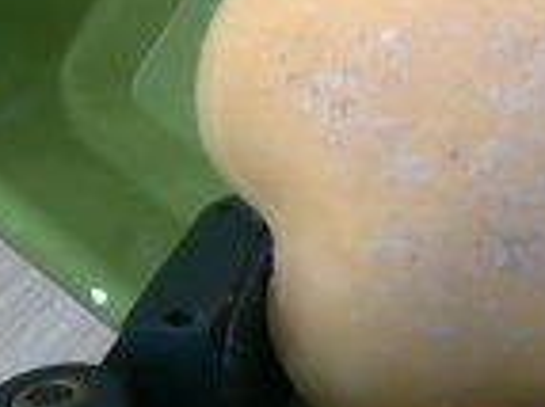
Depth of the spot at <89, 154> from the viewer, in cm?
11.8 cm
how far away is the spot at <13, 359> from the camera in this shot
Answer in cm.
15.8 cm
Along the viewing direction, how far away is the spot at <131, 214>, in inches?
4.4 in
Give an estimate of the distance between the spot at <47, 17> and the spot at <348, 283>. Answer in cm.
6.1 cm
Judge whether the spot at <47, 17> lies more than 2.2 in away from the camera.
Yep
